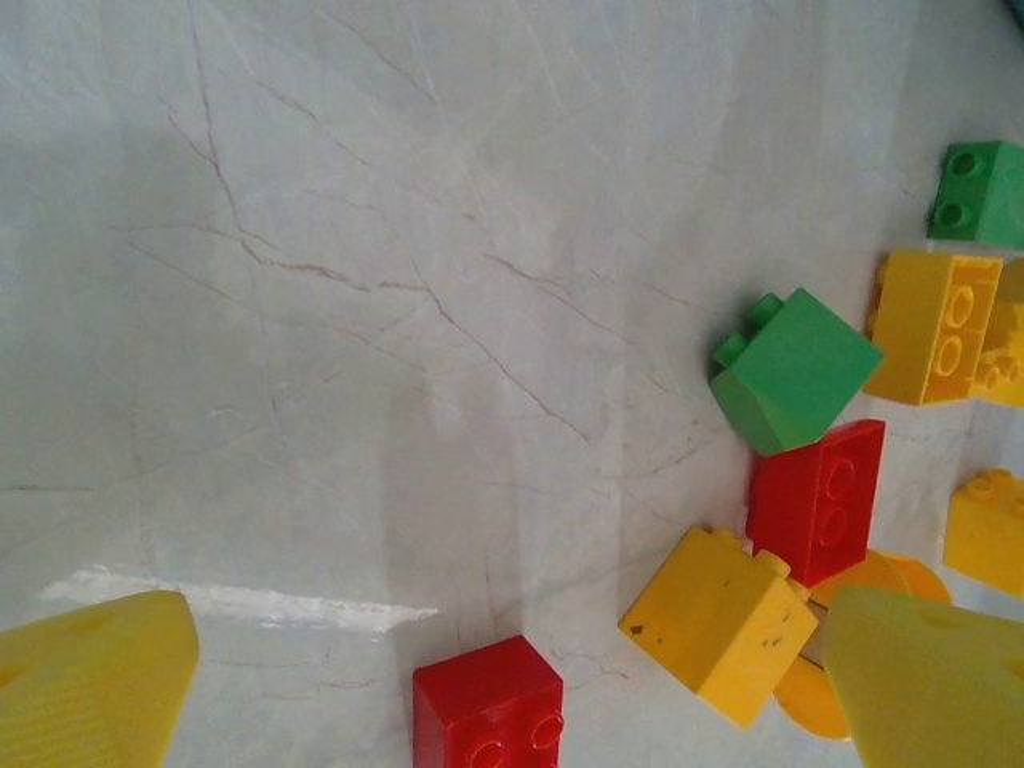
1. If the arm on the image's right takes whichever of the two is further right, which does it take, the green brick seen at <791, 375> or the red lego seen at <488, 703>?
the green brick
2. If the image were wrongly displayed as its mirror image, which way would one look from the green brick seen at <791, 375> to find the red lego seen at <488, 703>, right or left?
right
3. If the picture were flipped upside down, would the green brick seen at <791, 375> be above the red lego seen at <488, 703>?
no
